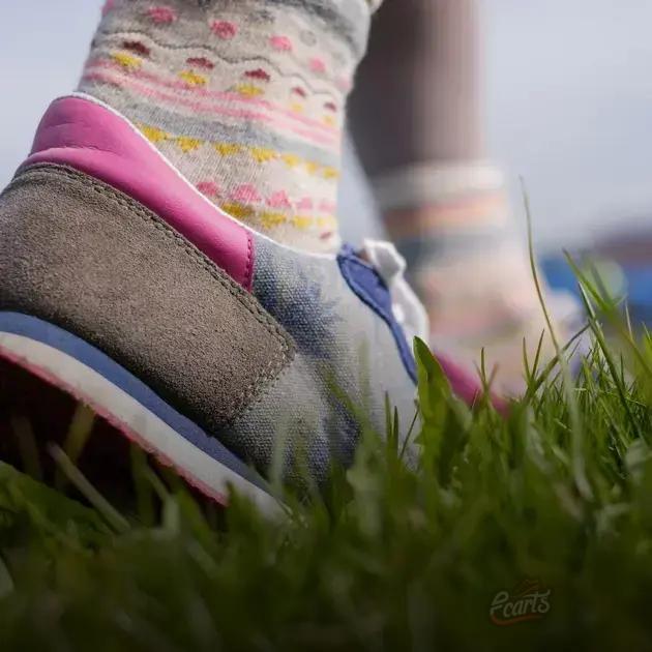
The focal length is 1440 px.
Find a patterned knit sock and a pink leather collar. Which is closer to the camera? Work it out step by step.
Patterned knit sock: pixel (471, 267), depth ≈ 61.2 cm
Pink leather collar: pixel (141, 178), depth ≈ 41.3 cm
Compare the depths: 41.3 < 61.2
Closer to the camera: pink leather collar
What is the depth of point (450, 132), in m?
0.637
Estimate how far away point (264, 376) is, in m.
0.414
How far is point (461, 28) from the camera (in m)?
0.645
